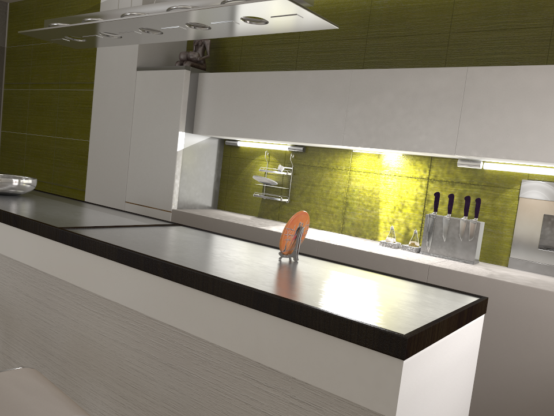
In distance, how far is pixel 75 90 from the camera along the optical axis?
4328 millimetres

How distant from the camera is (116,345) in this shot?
2122 millimetres

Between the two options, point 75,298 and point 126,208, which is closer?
point 75,298

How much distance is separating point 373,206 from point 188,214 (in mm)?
1255

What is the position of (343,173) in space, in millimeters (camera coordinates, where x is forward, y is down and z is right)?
(3315, -224, 429)

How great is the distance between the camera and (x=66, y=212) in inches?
98.5

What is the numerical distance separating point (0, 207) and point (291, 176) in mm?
1829

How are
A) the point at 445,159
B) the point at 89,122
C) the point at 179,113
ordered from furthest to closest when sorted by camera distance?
1. the point at 89,122
2. the point at 179,113
3. the point at 445,159

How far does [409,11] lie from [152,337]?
92.5 inches

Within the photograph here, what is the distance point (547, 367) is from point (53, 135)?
4.15 meters

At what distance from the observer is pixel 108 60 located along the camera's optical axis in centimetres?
406

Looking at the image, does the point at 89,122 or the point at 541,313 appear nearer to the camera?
the point at 541,313

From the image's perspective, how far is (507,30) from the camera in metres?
2.72

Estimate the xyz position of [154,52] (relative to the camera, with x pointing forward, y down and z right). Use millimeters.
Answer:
(3955, -1203, -949)

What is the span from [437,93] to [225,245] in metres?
1.36

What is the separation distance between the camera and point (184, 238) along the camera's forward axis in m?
2.16

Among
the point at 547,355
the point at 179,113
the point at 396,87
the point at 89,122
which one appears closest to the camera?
the point at 547,355

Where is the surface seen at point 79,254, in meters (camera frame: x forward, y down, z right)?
(1.92, 0.17, -0.75)

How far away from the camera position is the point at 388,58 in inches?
123

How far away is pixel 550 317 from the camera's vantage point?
2181 mm

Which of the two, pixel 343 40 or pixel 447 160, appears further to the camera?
pixel 343 40

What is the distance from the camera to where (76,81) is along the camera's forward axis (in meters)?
4.33

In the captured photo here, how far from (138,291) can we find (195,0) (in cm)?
111
